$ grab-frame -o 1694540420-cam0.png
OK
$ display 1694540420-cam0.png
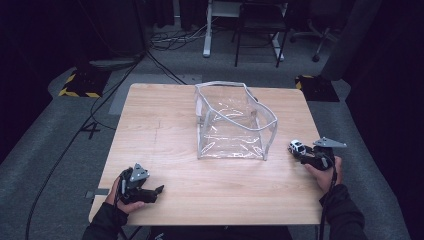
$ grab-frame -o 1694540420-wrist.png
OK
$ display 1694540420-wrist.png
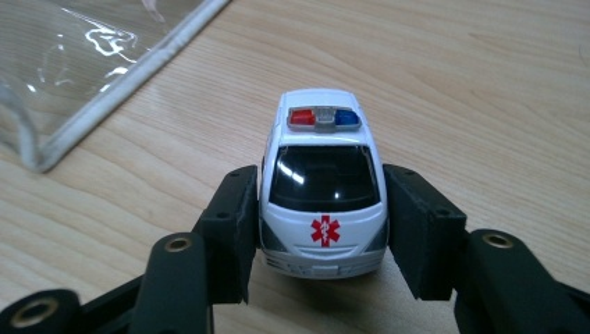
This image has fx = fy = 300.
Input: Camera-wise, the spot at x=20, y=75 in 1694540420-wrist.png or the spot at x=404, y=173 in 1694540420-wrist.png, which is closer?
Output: The spot at x=404, y=173 in 1694540420-wrist.png
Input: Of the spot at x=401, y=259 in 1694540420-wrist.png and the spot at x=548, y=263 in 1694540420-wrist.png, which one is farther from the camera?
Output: The spot at x=548, y=263 in 1694540420-wrist.png
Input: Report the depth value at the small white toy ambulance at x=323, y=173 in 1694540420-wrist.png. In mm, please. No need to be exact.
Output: 84 millimeters
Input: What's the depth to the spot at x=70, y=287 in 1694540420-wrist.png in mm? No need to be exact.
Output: 110 millimeters
